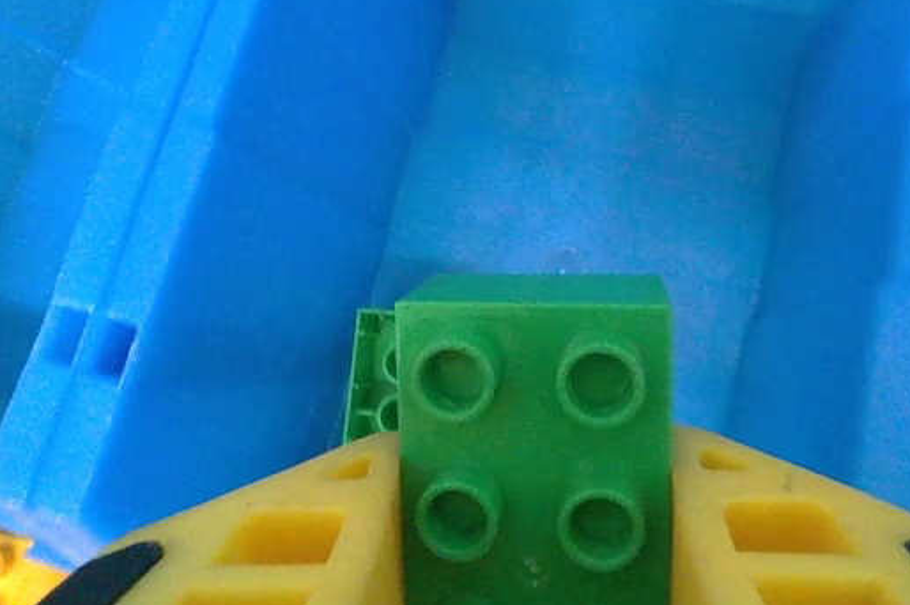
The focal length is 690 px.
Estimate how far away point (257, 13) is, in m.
0.149
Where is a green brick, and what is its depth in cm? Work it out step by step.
Position in the image: (535, 377)
Edges: (402, 451), (671, 451)
Apparent span = 671 - 402 = 269 px
Actual span ≈ 3.0 cm
Distance from the camera = focal length × actual span / apparent span = 690 × 3.0 / 269 = 7.7 cm
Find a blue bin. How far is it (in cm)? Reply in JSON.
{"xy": [709, 36], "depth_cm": 24.7}
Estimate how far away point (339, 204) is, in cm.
20.3
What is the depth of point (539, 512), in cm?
7.6
